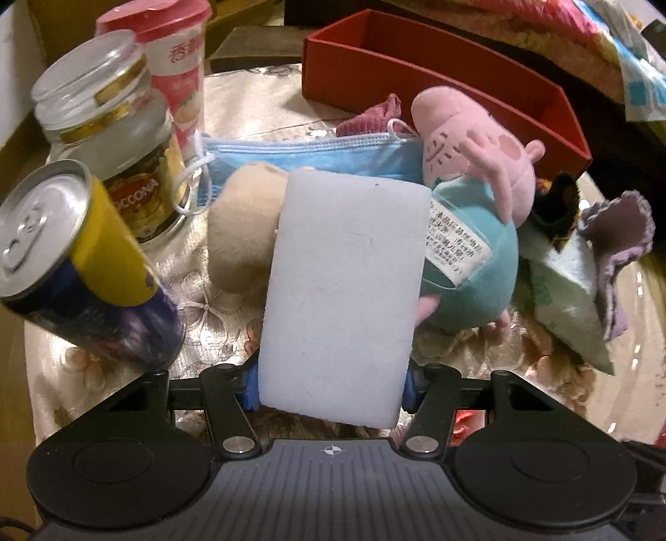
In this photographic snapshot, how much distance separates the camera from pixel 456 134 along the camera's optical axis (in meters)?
0.157

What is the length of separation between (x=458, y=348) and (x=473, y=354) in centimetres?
1.2

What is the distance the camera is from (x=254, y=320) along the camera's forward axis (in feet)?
0.584

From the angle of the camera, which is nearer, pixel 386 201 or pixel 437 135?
pixel 386 201

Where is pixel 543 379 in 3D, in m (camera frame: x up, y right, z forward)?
(-0.073, 0.157, 0.184)

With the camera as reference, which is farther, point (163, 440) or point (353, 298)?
point (353, 298)

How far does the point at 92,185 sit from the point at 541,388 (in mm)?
276

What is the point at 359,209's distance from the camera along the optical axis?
112 millimetres

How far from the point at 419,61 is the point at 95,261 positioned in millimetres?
441

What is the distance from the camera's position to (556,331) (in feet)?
0.623

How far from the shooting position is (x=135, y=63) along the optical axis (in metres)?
0.094

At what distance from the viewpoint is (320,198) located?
114 millimetres

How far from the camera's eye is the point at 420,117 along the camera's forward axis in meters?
0.181

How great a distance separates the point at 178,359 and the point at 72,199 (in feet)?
0.385

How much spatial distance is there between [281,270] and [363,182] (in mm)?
45

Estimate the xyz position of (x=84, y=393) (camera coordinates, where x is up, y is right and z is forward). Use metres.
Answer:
(-0.066, -0.146, 0.131)

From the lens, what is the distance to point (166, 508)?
3.7 cm

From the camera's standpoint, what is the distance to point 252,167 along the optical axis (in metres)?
0.146

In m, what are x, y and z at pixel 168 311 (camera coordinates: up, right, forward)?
(-0.015, -0.082, 0.140)

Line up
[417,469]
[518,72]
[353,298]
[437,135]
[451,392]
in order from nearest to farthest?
[417,469] → [451,392] → [353,298] → [437,135] → [518,72]

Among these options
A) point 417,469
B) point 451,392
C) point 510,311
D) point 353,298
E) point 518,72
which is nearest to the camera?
point 417,469

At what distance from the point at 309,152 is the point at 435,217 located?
0.353 feet

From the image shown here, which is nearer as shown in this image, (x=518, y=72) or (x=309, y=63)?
(x=309, y=63)
